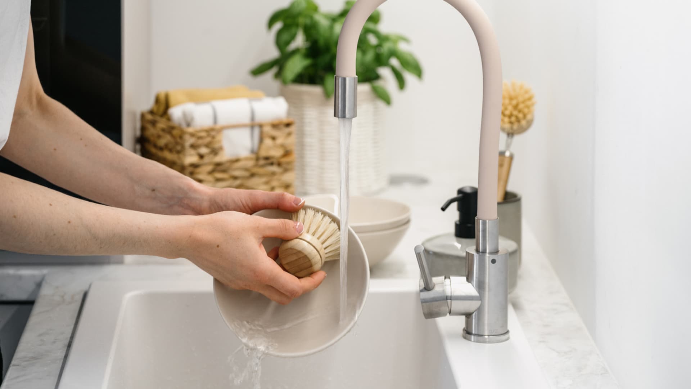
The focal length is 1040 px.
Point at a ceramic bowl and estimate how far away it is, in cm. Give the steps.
Pixel: (303, 310)
Edges: (234, 331), (368, 277)
Span in the image = √((368 - 234)² + (331 - 277)²) = 144 px
True span ≈ 16.9 cm
Distance = focal length · true span / span in the image = 1040 · 16.9 / 144 = 122.1 cm
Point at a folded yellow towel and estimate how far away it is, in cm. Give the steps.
Pixel: (199, 96)
Edges: (154, 102), (260, 90)
Span in the image = √((260 - 154)² + (102 - 90)²) = 107 px
True span ≈ 17.0 cm
Distance = focal length · true span / span in the image = 1040 · 17.0 / 107 = 165.2 cm
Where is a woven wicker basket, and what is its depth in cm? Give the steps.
Pixel: (213, 159)
Edges: (140, 140), (293, 166)
Span in the image = √((293 - 140)² + (166 - 140)²) = 155 px
True span ≈ 24.2 cm
Distance = focal length · true span / span in the image = 1040 · 24.2 / 155 = 162.4 cm
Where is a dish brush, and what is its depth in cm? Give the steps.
Pixel: (513, 125)
Edges: (500, 200), (522, 82)
Span in the image = √((522 - 500)² + (200 - 82)²) = 120 px
True span ≈ 16.6 cm
Distance = focal length · true span / span in the image = 1040 · 16.6 / 120 = 143.9 cm
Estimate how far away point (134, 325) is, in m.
1.32
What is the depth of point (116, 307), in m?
1.30
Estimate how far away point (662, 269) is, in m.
1.10
